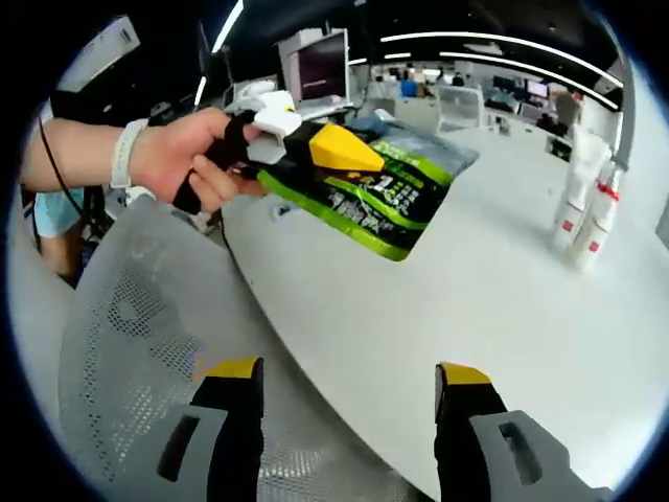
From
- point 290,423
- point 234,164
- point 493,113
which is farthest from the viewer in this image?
point 493,113

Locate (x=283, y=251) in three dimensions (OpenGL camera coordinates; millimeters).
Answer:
(-84, 14, -283)

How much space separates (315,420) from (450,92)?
2.024 metres

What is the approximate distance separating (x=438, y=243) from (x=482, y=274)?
69mm

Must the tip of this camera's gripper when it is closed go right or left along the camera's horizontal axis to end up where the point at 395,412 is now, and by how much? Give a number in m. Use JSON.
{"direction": "right", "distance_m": 0.024}

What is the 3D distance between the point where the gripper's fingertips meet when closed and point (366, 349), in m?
0.053

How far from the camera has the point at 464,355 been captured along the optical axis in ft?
0.516

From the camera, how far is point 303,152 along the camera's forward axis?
0.427 feet

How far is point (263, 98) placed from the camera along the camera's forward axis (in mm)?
152

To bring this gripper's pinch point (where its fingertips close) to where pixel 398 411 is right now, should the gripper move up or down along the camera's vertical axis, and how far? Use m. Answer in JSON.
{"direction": "down", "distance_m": 0.056}

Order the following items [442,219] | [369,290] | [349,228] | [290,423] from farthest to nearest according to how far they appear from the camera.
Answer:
1. [442,219]
2. [369,290]
3. [290,423]
4. [349,228]

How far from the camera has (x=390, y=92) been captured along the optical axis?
2276 mm

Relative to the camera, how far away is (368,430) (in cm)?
12.7

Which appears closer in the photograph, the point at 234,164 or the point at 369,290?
the point at 234,164

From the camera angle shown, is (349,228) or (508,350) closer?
(349,228)

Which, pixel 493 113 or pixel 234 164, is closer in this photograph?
pixel 234 164

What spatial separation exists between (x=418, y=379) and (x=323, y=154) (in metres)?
0.177

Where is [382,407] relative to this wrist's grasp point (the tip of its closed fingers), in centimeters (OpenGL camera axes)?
(1.4, -5.4, -1.2)

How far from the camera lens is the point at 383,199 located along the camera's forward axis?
0.396 ft

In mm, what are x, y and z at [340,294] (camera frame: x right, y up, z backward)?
(-8, -33, -222)

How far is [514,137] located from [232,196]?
2405mm

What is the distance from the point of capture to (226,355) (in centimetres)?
17.9

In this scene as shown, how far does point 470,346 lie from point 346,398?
0.371 ft

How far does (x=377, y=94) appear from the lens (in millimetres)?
2428

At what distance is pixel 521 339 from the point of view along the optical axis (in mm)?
152

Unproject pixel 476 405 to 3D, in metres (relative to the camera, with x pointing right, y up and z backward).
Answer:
(0.049, -0.055, -0.061)

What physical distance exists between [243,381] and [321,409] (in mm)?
97
